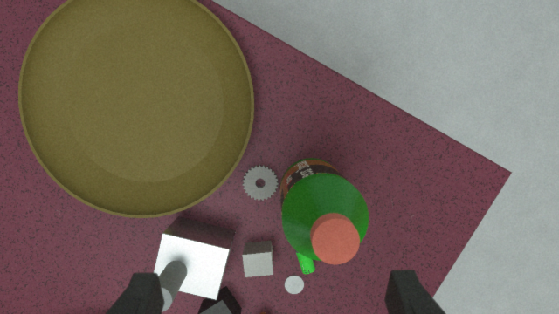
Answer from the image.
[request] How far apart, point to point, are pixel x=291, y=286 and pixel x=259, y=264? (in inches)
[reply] approximately 2.4 in
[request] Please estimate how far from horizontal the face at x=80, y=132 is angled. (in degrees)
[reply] approximately 0°
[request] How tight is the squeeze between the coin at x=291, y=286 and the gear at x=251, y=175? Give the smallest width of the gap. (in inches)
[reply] approximately 3.6 in
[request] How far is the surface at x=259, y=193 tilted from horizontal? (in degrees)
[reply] approximately 0°
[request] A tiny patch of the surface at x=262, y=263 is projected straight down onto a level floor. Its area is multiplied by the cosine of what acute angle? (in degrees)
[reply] approximately 0°
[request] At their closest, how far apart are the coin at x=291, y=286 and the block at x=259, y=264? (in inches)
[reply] approximately 0.9 in
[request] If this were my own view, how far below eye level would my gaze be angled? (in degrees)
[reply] approximately 83°
